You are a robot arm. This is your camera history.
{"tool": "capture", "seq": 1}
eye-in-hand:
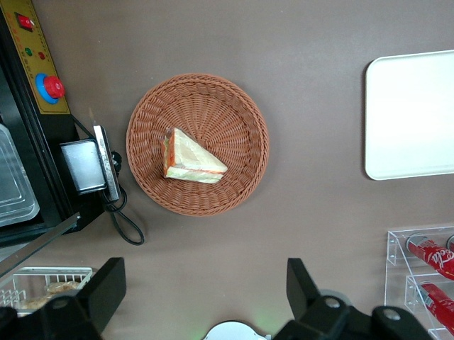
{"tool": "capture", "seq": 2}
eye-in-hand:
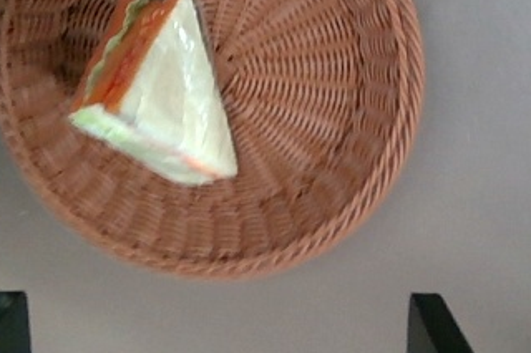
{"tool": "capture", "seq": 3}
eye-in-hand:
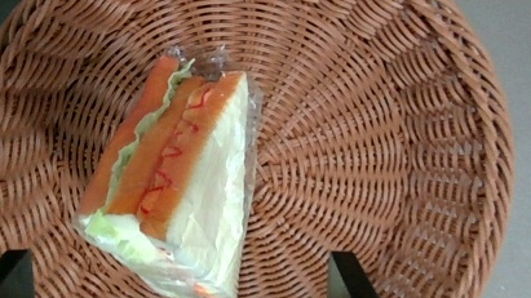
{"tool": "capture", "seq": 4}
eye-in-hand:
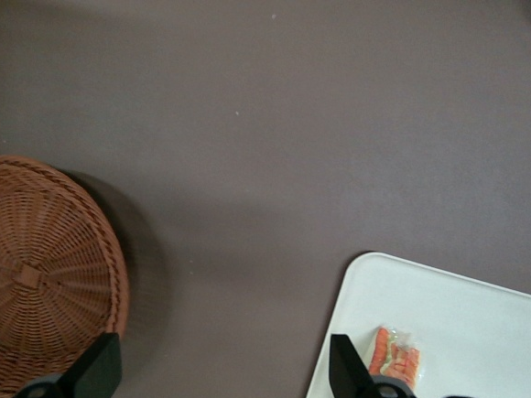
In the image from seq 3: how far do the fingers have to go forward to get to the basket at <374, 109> 14.1 centimeters
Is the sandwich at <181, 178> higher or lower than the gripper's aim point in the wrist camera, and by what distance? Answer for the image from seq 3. up: 1.4 centimeters
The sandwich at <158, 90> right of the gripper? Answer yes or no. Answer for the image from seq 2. no
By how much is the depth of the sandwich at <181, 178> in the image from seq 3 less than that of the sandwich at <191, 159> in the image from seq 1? 32.2 centimeters
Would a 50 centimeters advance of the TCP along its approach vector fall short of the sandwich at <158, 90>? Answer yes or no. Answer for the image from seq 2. no
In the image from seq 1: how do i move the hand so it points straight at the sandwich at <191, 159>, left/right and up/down left: 5.8 centimeters; up: 2.0 centimeters
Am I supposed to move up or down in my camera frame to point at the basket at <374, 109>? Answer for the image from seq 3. up
